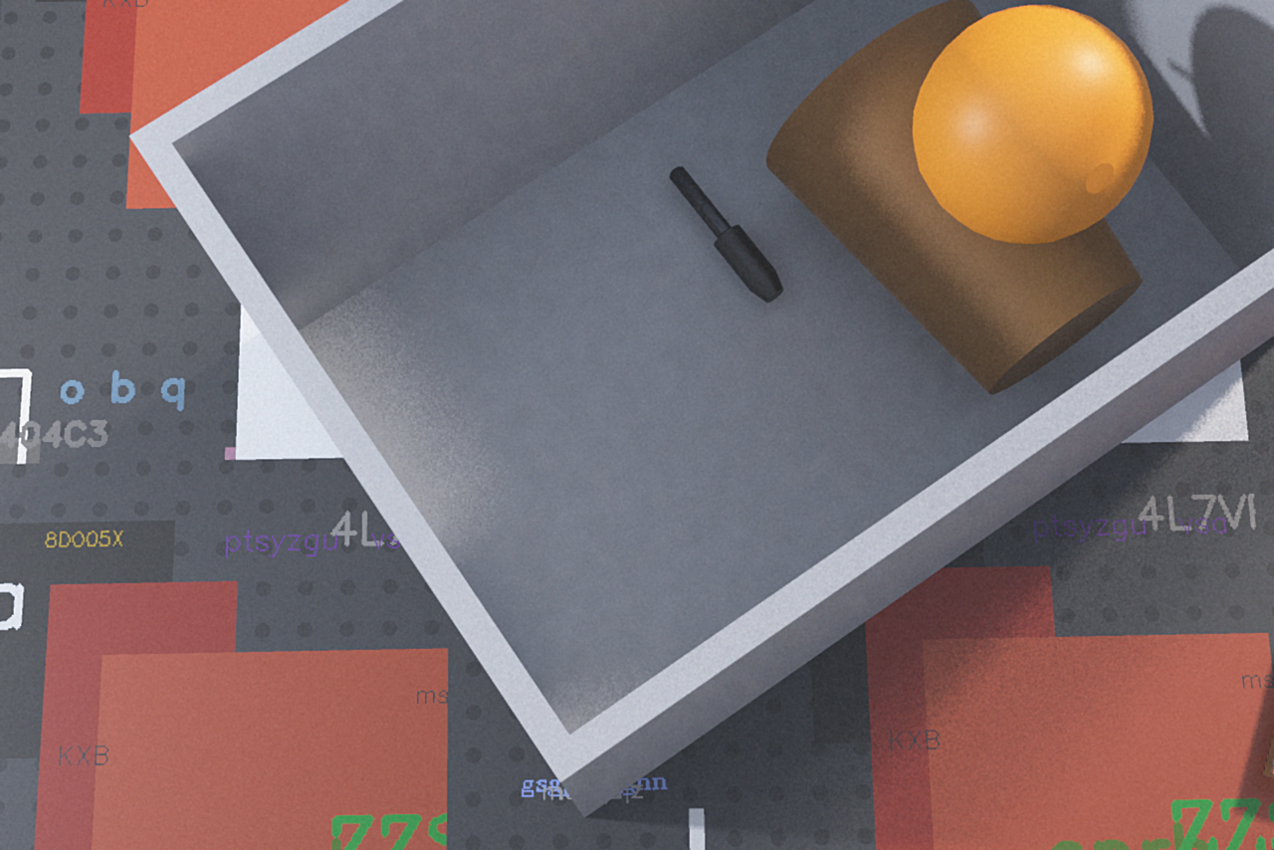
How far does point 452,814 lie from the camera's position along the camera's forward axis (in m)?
0.608

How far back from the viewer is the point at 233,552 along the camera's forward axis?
2.067 ft

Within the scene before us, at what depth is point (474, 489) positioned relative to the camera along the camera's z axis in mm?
632

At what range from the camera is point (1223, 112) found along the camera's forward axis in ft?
1.964

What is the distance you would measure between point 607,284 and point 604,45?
0.293 feet

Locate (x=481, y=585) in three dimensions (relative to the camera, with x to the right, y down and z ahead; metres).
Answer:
(-0.052, 0.053, 0.624)

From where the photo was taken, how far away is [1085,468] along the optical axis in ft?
2.085

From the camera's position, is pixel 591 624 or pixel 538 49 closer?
pixel 538 49

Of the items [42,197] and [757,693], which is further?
[42,197]

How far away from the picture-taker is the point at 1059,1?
0.651 metres

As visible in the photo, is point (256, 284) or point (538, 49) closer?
point (256, 284)

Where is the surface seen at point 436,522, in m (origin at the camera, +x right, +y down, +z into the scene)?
(-0.067, 0.033, 0.629)

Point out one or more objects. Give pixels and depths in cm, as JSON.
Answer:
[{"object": "plug", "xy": [731, 241], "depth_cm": 64.2}]

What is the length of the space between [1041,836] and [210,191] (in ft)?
1.079

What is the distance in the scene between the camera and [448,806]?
609mm

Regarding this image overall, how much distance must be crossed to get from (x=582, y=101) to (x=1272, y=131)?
8.67 inches

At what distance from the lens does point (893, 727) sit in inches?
24.18

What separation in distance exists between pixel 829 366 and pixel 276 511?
0.638 feet
